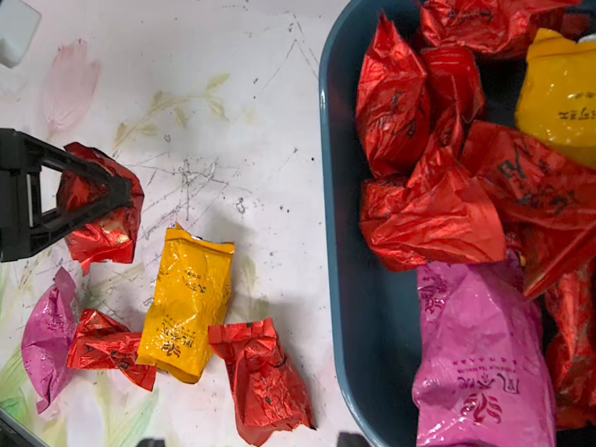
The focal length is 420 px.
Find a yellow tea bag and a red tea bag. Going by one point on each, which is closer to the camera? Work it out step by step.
Yellow tea bag: at (191, 296), depth ≈ 32.4 cm
Red tea bag: at (271, 395), depth ≈ 28.5 cm
Depths: 28.5 < 32.4
Answer: red tea bag
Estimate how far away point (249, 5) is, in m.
0.37
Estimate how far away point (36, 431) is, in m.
0.46
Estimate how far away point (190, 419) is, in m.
0.35
